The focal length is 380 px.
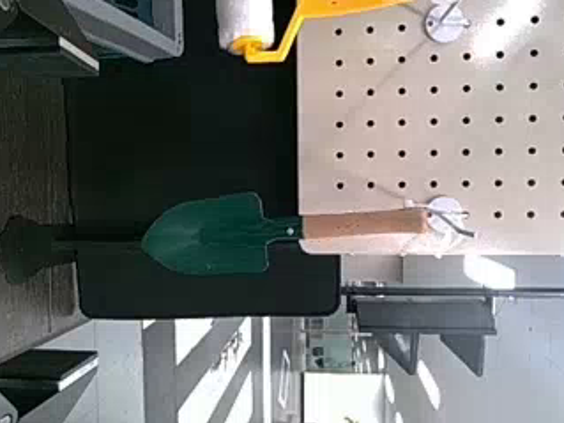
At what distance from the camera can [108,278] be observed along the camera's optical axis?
44.2 cm

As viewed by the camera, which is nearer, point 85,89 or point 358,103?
point 358,103

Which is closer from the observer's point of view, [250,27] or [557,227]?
[250,27]

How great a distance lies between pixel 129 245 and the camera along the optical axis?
1.364 feet

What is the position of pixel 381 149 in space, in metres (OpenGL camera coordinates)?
(0.097, 0.061, -0.374)

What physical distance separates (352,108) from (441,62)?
93 millimetres

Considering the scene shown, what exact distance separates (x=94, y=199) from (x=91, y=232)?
38mm

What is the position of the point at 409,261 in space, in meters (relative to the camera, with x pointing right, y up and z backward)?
(0.771, -0.301, -2.309)

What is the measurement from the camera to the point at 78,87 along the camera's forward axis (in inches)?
16.91

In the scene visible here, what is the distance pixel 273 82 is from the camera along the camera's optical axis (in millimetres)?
407

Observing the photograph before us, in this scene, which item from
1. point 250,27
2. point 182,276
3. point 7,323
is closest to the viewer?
point 250,27

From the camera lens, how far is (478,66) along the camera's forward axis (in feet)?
1.181

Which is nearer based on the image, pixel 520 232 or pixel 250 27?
pixel 250 27

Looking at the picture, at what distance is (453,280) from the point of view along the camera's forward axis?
2.273m

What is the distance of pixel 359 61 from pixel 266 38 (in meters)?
0.116

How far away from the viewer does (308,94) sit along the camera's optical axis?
1.257ft

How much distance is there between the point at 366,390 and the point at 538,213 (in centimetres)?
234.7

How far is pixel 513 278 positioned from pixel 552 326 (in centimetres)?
36.8

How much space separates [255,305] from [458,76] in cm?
31.4

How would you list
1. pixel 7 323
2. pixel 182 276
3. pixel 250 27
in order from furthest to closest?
pixel 182 276 > pixel 7 323 > pixel 250 27

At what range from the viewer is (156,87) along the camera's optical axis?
0.421 metres

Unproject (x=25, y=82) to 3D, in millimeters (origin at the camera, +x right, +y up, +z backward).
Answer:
(-254, 129, -379)

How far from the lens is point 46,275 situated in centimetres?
39.6
